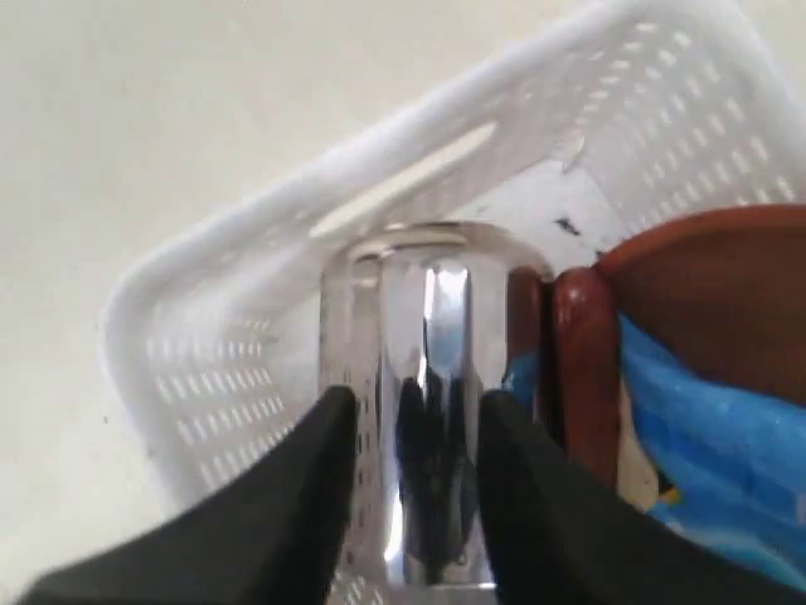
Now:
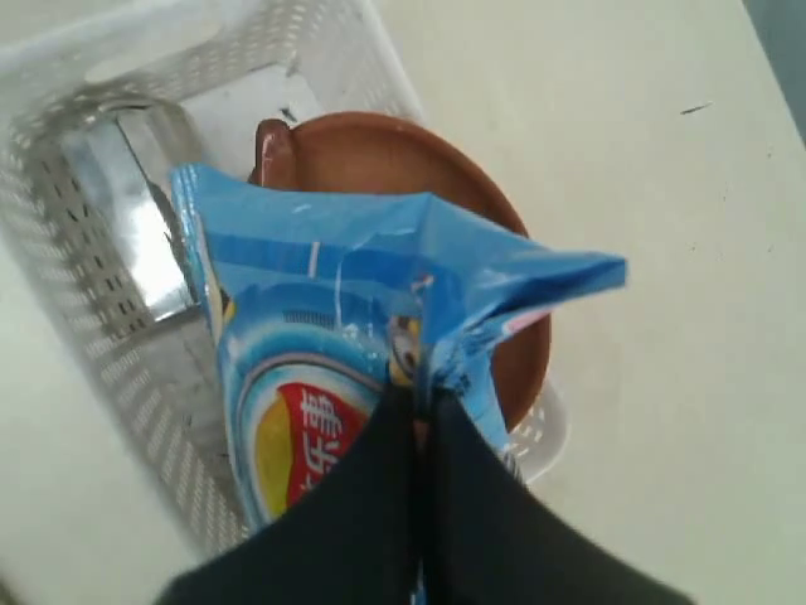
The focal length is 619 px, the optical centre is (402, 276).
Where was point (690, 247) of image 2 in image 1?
out of view
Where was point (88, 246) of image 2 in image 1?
hidden
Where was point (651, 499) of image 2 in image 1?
out of view
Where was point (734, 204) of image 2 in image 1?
out of view
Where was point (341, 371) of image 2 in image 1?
out of view
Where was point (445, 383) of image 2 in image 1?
moved
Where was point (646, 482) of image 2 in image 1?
out of view
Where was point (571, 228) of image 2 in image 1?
out of view
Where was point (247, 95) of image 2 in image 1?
[510, 206]
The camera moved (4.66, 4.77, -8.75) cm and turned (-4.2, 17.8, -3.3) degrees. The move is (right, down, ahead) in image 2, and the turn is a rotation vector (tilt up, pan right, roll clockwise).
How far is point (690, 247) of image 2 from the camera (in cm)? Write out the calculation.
Same point in image 1: out of view, so can't triangulate
Depth by eye ≈ 39.3 cm
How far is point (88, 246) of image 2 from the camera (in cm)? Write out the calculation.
Same point in image 1: hidden, so can't triangulate
Depth by eye ≈ 25.8 cm
